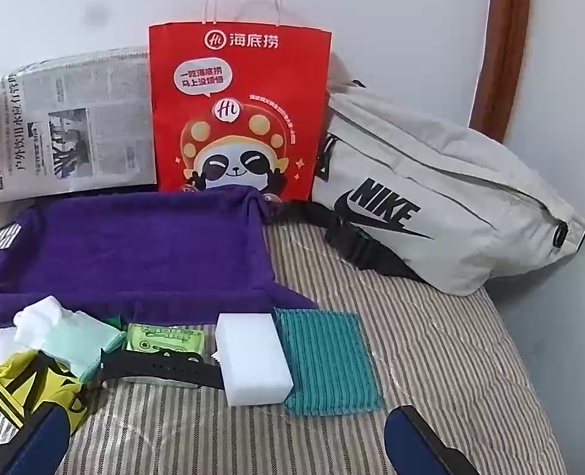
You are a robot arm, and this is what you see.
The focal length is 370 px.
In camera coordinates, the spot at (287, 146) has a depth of 19.9 in.
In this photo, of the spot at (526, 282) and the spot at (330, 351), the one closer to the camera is the spot at (330, 351).
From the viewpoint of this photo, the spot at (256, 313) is 13.4 in away.
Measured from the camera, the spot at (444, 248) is 17.1 in away.
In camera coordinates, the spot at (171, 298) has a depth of 13.8 in.
